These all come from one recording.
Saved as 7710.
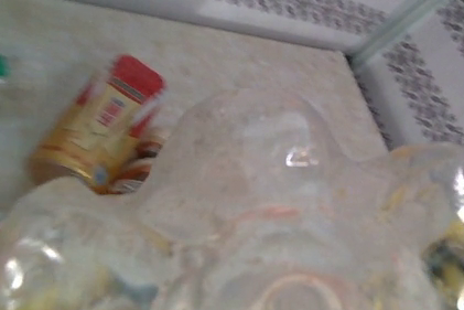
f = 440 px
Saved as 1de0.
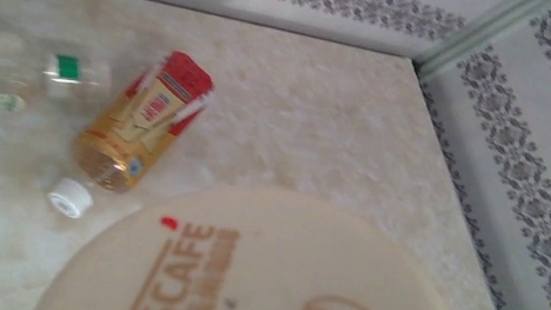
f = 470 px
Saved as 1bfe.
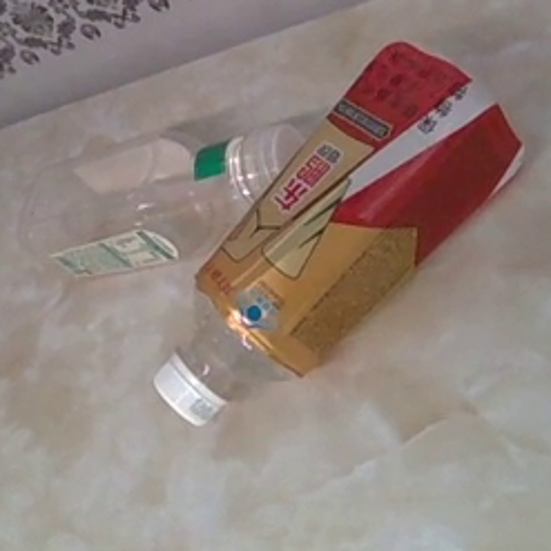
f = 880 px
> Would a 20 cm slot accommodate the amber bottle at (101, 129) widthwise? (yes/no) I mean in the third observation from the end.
yes
